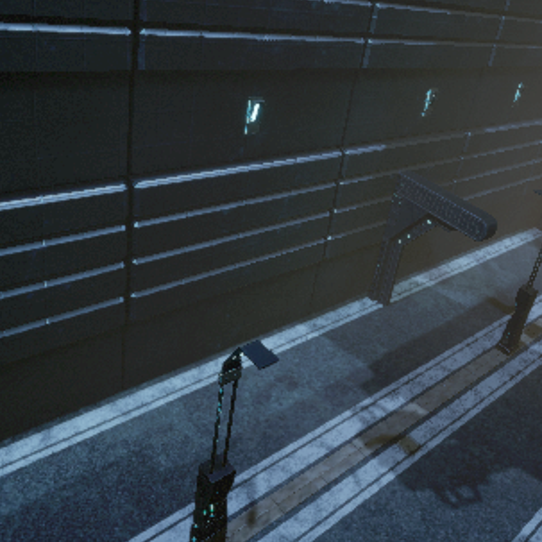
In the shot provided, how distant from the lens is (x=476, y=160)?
20.1 metres

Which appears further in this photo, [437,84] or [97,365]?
[437,84]

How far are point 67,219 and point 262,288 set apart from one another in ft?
20.7

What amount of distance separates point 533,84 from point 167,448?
1772 centimetres

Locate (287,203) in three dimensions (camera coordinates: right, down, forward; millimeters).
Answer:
(514, -1875, 15428)

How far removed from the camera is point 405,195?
17702mm

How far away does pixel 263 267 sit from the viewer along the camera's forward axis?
16256 mm

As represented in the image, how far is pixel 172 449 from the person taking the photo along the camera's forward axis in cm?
1464

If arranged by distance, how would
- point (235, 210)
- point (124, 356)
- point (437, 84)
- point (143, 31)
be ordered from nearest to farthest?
point (143, 31) < point (235, 210) < point (124, 356) < point (437, 84)

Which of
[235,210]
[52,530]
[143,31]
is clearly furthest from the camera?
[235,210]

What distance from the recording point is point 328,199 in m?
16.3

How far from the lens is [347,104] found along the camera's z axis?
15.1m

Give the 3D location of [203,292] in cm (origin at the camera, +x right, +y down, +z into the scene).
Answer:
(-157, 44, 1539)

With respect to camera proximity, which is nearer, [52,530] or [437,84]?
[52,530]

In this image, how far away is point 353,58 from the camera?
1399 cm

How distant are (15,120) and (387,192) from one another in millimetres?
10692

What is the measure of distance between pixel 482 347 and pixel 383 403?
184 inches

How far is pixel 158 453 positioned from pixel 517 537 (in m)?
8.48

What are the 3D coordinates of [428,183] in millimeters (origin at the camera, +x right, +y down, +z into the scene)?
(4941, -2760, 17138)

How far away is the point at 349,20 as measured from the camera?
43.6 ft

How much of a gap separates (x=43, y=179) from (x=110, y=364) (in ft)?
17.3

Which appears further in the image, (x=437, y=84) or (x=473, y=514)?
(x=437, y=84)

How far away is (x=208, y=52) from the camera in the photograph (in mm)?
11751
